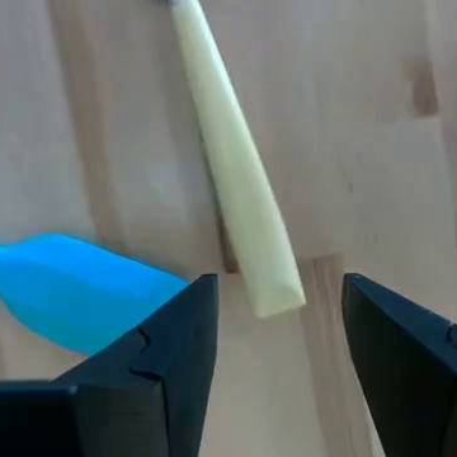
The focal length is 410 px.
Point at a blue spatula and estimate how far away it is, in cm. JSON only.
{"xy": [80, 292], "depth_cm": 14.6}
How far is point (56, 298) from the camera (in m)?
0.145
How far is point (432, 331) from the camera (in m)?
0.073
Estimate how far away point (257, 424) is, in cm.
15.7
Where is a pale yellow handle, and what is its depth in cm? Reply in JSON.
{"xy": [253, 217], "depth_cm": 14.3}
